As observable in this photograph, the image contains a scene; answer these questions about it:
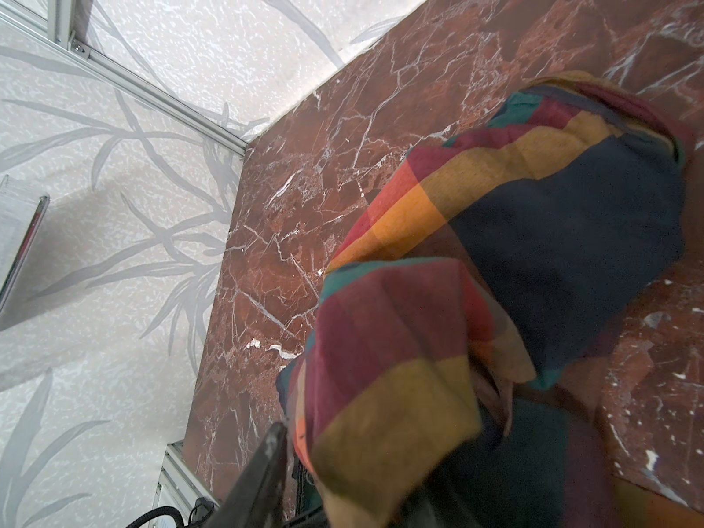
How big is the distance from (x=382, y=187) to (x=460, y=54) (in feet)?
0.549

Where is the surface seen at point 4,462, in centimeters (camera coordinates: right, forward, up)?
(-60.3, 47.8, -32.2)

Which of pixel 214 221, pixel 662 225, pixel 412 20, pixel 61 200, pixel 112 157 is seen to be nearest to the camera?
pixel 662 225

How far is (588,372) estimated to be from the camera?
8.25 inches

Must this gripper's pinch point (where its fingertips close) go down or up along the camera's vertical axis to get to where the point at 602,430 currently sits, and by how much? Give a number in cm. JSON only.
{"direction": "down", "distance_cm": 4.8}

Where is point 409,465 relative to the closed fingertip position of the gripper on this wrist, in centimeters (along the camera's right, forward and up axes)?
(1.9, -2.4, 0.7)

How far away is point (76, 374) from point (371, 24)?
0.820 meters

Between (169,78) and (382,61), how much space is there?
49.9 centimetres

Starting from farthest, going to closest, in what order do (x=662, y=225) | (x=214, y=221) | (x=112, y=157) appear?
1. (x=214, y=221)
2. (x=112, y=157)
3. (x=662, y=225)

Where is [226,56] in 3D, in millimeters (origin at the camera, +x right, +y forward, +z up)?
(-253, 586, 390)

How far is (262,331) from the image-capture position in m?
0.503

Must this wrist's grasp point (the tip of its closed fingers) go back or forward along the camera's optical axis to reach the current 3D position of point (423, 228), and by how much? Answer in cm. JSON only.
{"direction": "forward", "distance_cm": 5.2}

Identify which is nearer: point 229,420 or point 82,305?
point 229,420

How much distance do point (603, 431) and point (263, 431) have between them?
1.303 ft

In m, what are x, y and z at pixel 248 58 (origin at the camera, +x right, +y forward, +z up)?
(-0.209, 0.588, 0.385)

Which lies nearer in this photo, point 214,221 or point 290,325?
point 290,325

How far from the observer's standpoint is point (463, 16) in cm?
37.2

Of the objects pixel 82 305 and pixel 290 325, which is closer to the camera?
pixel 290 325

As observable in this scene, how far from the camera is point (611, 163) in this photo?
0.168 meters

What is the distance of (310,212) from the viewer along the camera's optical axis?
49.4 centimetres

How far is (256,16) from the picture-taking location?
0.511 m

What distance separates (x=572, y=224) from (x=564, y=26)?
23.8cm

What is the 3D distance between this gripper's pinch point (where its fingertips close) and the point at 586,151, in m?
0.188

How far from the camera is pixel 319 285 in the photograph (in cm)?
43.0

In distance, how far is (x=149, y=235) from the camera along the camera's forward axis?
26.29 inches

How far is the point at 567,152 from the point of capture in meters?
0.168

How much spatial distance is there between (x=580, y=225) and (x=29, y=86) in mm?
882
